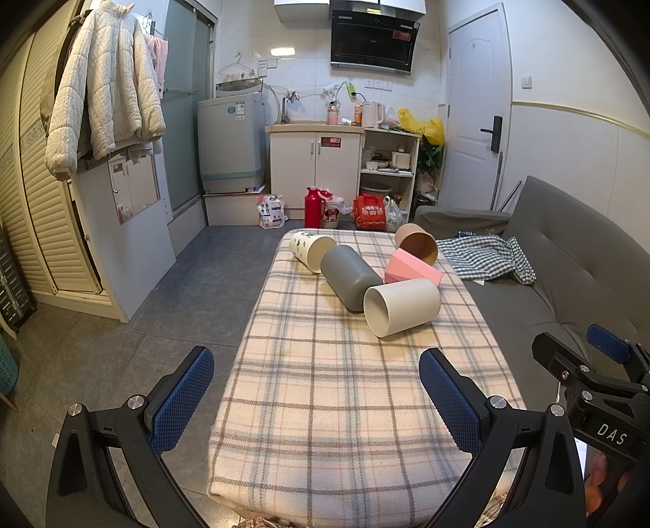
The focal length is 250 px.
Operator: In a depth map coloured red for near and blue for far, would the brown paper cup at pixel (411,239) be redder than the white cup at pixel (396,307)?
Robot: no
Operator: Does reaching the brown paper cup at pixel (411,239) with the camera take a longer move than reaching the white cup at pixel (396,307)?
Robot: yes
